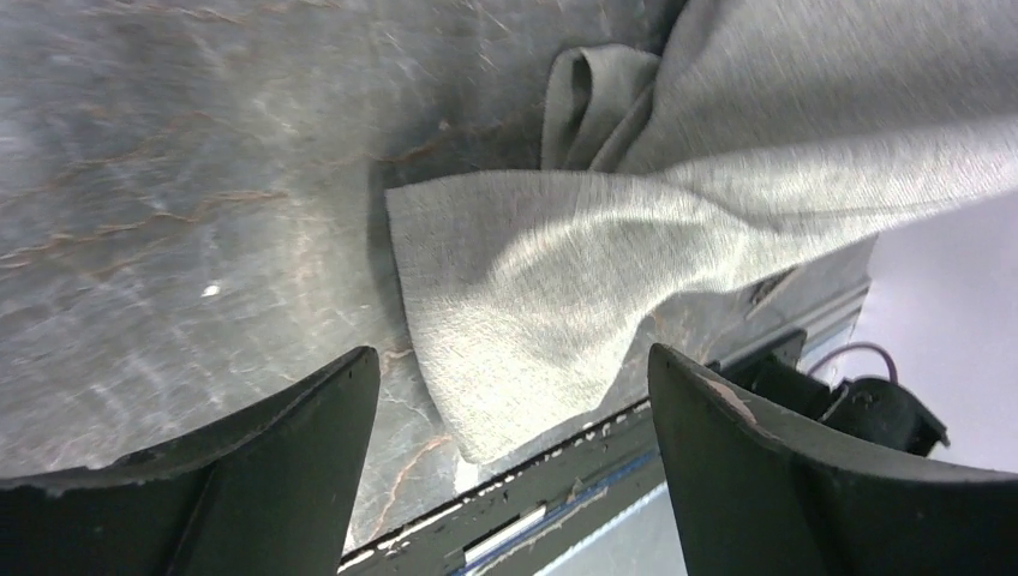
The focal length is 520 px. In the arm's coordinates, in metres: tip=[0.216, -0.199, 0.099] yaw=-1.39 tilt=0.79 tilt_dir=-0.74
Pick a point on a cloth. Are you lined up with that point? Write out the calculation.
Cloth: at (768, 183)
Spot straight below the gripper: (375, 263)
Gap right in the image ≈ 0.105 m
Gap up in the image ≈ 0.037 m
Image right, in the arm's axes = (cos(yaw), sin(yaw)) = (cos(-1.39), sin(-1.39)) = (0.180, -0.984)
Image up, in the arm's axes = (-sin(yaw), cos(yaw)) = (0.984, 0.180)
Move = gap right · image right + gap up · image up = 0.105 · (0.180, -0.984) + 0.037 · (0.984, 0.180) = (0.055, -0.097) m
Target = tip + move = (0.216, -0.199) + (0.055, -0.097) = (0.271, -0.296) m
Length of the move = √(0.055² + (-0.097)²) = 0.112 m
Lined up (within 0.02 m)? 0.112 ≥ 0.02, so no
